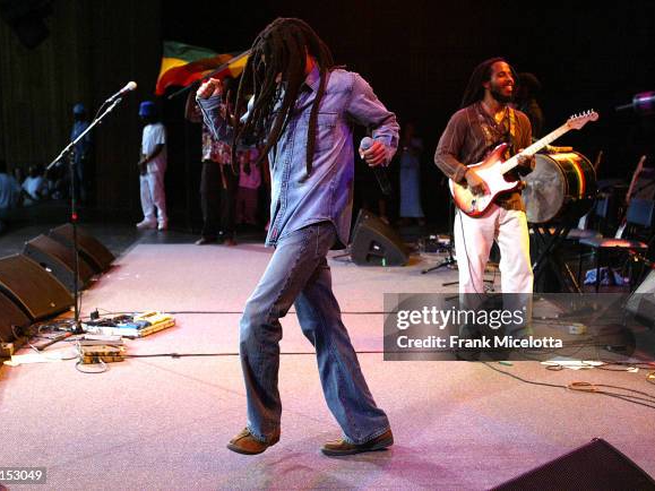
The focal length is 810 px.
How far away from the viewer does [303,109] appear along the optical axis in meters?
3.76

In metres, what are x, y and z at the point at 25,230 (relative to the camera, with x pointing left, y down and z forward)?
(4.81, -0.24, 12.92)

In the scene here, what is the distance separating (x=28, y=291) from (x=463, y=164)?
3.62 metres

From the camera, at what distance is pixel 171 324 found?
6639 millimetres

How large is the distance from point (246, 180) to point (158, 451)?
962 centimetres

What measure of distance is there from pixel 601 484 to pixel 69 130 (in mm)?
16160

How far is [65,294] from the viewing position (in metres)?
6.99

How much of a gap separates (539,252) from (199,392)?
3879mm

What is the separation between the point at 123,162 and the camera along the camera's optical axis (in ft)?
51.1

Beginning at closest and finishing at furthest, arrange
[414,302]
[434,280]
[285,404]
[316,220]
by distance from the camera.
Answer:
[316,220]
[285,404]
[414,302]
[434,280]

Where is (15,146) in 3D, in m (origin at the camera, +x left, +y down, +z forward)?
(6.93, -2.20, 17.99)

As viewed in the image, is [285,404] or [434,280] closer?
[285,404]

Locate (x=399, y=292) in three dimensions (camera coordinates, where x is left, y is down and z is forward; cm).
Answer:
(-73, 47, 815)

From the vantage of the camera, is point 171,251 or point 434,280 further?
point 171,251

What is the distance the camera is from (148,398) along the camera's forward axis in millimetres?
4828

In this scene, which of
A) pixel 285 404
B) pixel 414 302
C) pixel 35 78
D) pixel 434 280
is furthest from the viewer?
pixel 35 78

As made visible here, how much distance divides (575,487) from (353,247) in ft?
24.4

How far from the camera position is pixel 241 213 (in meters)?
14.0

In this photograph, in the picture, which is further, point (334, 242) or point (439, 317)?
point (439, 317)

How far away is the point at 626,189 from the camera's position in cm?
950

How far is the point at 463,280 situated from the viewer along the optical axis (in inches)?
229

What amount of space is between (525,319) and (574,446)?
1.87 m

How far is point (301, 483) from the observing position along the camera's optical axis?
362 cm
